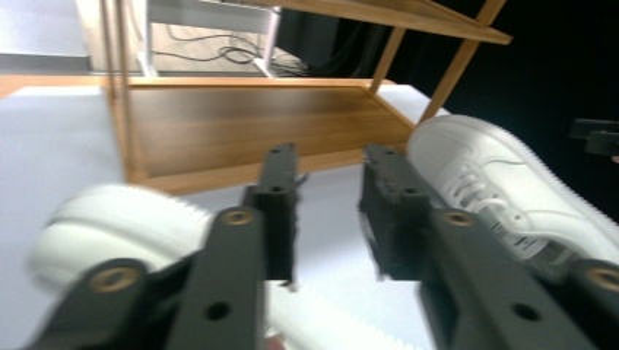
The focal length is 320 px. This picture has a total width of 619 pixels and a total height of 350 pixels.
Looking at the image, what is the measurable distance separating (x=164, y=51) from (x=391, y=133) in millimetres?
1988

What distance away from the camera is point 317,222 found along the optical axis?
332 millimetres

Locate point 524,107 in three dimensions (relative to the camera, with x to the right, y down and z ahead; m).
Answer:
(0.765, -0.243, 1.119)

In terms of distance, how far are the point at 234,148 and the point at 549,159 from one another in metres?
1.150

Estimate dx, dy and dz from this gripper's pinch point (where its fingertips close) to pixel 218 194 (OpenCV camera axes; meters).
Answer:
(-0.098, 0.024, 0.216)

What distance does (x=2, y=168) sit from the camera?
0.905 ft

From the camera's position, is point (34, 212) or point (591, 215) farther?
point (591, 215)

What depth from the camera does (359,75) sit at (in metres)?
1.859

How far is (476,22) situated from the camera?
43.5cm

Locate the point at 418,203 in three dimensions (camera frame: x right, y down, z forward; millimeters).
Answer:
(28, 7, 81)

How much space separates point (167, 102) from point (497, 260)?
43.2 centimetres

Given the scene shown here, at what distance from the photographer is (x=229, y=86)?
0.495 metres

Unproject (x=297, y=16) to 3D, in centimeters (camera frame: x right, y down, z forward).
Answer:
(-8.7, -108.9, 216.6)

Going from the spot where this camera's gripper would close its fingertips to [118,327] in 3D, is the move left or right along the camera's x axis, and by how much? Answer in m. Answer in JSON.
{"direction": "left", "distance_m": 0.035}

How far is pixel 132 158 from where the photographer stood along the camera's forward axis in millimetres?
306

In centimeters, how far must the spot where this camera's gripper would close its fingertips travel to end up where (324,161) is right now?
30.0

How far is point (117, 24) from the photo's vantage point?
0.753 feet

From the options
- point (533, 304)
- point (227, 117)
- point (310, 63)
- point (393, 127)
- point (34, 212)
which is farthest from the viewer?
point (310, 63)

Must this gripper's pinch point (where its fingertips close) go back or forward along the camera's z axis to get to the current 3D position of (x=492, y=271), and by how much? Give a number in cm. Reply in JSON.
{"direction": "back", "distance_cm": 4.9}

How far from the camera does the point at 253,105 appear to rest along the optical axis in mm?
471

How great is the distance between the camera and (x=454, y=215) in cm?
7.7

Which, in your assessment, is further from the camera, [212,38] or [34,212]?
[212,38]

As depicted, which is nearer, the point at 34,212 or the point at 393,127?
the point at 34,212

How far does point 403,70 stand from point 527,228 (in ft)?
4.664

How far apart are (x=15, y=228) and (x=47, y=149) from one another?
0.098 meters

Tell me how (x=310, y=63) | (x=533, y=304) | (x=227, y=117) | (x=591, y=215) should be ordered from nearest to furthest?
1. (x=533, y=304)
2. (x=591, y=215)
3. (x=227, y=117)
4. (x=310, y=63)

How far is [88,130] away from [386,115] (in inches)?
17.66
